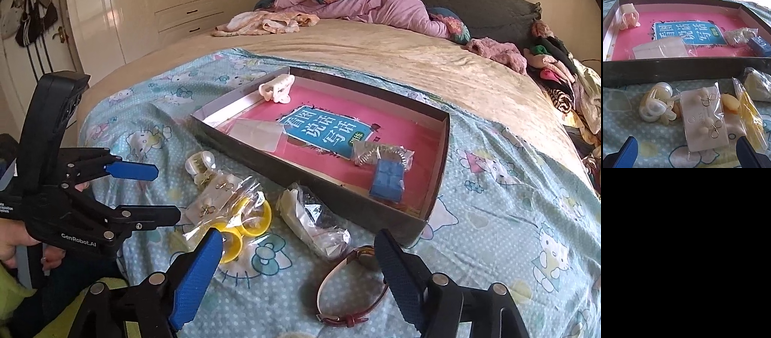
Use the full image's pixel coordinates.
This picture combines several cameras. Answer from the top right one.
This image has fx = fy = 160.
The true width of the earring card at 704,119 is 1.6 inches.
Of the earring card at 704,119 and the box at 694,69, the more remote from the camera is the box.
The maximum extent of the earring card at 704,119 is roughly 2.5 inches.
